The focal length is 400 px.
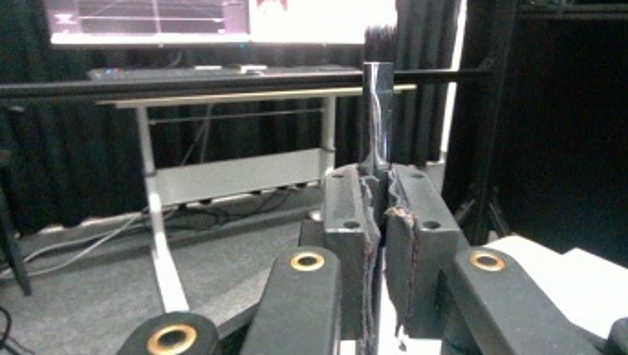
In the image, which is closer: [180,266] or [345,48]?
[180,266]

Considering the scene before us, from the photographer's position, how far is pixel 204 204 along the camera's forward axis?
2.11 metres

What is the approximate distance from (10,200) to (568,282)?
6.702 feet

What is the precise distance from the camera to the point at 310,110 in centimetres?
202.4

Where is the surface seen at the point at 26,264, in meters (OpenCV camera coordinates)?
(-1.121, 0.341, 1.600)

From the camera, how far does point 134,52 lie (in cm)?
146.7

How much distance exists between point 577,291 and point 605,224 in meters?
0.90

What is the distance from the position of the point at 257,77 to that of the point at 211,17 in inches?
23.26

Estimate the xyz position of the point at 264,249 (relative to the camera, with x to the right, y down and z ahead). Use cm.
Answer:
(-21.3, 31.6, 173.8)

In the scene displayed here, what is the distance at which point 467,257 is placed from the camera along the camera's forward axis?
2.75 inches

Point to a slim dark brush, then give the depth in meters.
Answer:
(376, 105), 0.099 meters

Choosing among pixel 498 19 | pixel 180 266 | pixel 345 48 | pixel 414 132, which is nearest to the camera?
pixel 498 19

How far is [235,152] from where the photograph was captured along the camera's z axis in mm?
1937

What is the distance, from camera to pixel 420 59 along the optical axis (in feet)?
7.50

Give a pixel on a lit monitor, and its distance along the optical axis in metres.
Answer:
(213, 2), 1.422 metres

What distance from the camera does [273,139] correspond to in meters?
2.00

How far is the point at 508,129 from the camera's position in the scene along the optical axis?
1408 mm

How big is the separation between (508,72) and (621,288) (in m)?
1.02

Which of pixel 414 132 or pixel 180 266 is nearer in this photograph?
pixel 180 266
